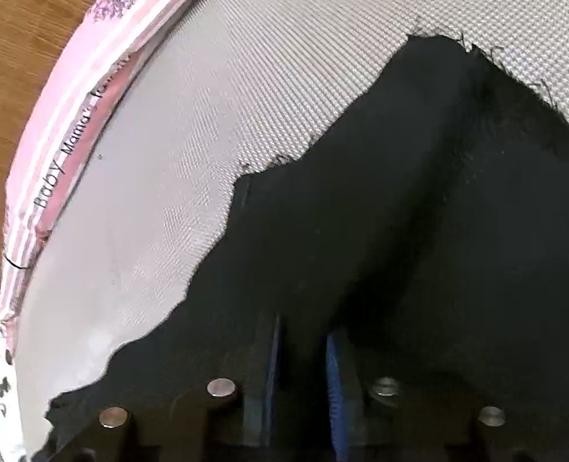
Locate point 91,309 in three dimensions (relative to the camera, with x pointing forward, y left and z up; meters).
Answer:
(0.313, 0.195, -0.079)

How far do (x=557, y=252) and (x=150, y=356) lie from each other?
215 millimetres

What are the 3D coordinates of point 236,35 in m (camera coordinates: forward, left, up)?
(0.247, 0.039, 0.154)

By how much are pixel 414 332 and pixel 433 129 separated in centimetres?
7.2

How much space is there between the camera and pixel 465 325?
0.10 meters

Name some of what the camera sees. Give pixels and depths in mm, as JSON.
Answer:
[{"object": "black pants", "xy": [502, 240], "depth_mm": 100}]

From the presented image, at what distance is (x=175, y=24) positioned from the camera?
0.34 m

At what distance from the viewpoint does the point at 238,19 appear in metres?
0.25

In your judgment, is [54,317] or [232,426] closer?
[232,426]

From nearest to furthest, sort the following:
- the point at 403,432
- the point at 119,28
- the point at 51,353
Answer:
the point at 403,432
the point at 119,28
the point at 51,353

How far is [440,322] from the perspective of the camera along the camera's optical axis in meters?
0.11

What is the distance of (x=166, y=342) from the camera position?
18.9cm

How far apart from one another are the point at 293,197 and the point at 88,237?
31.0 centimetres

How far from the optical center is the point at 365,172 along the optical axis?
0.424 ft

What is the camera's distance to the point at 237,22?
0.831 feet

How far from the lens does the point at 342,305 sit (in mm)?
116

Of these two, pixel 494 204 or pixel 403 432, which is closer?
pixel 403 432

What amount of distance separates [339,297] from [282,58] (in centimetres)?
15.7
